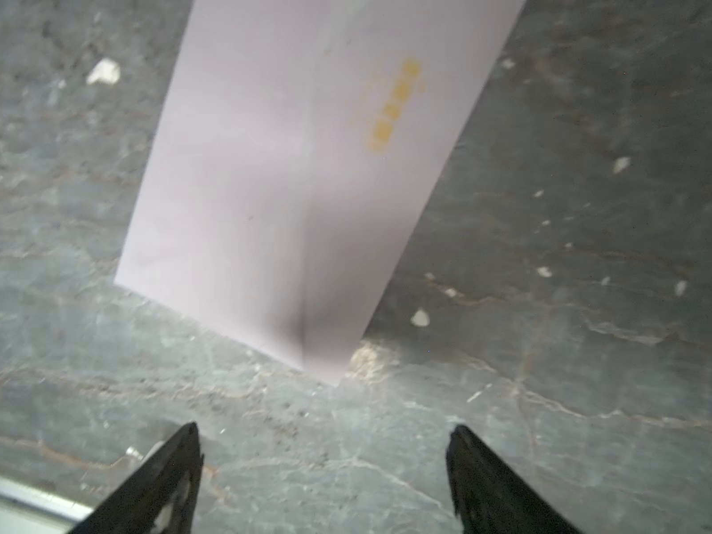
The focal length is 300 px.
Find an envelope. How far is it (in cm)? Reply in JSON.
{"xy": [322, 97], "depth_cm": 11.5}
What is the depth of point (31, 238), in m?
0.13
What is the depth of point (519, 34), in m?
0.11
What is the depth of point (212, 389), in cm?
14.4
